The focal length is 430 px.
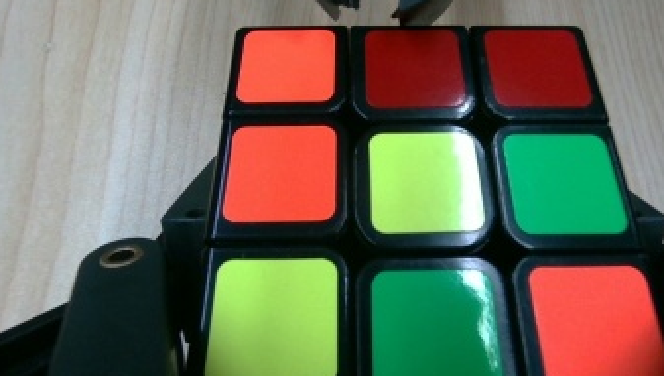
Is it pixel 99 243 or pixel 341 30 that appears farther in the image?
pixel 99 243

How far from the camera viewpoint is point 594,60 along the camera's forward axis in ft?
0.430

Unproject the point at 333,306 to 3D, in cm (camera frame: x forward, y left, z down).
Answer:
(4.8, 0.0, 1.3)

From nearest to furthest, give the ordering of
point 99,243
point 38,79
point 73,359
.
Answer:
point 73,359, point 99,243, point 38,79

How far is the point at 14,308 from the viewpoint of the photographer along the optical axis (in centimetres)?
11.3

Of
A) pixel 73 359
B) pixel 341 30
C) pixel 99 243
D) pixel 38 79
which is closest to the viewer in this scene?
pixel 73 359

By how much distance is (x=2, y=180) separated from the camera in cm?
12.8

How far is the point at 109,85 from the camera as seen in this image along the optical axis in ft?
0.459

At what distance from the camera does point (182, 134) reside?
130mm

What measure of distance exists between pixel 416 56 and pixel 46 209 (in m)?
0.113

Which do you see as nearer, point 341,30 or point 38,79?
point 341,30

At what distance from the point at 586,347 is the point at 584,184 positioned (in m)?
0.020

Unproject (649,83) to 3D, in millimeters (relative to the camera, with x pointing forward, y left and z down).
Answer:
(126, -99, -33)

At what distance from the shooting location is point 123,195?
4.86 inches

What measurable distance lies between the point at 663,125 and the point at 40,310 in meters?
0.178

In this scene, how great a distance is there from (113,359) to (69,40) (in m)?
0.143

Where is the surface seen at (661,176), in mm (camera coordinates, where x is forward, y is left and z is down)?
(113, -92, -3)

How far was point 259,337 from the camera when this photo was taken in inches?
1.86

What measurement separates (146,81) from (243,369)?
118mm

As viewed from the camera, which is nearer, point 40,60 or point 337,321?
point 337,321

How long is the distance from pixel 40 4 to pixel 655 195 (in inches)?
8.20

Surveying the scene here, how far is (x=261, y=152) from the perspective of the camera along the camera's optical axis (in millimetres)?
57

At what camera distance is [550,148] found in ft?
0.176
